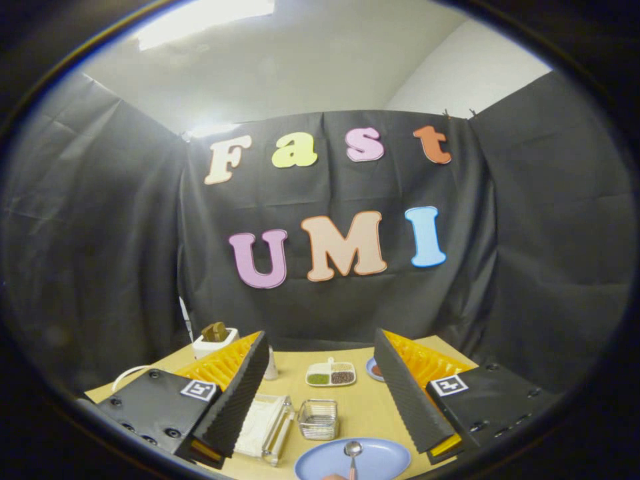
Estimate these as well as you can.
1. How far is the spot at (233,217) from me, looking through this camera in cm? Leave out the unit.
106.0
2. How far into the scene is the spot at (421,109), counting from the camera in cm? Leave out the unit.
149.3
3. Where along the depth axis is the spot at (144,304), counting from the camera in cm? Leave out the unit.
77.4
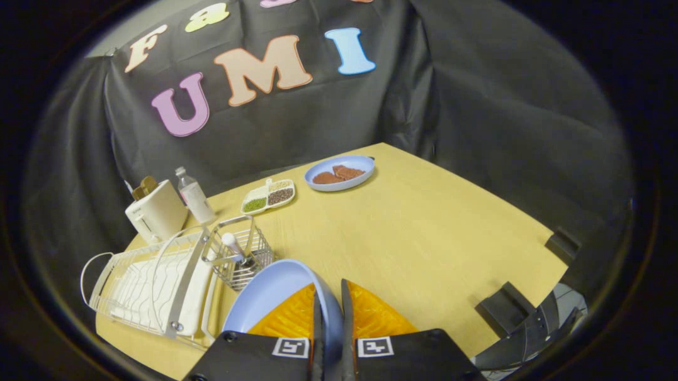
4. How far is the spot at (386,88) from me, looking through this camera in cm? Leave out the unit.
78.4
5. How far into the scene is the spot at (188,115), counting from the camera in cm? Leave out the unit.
68.7
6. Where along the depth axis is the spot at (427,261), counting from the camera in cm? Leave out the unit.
27.6
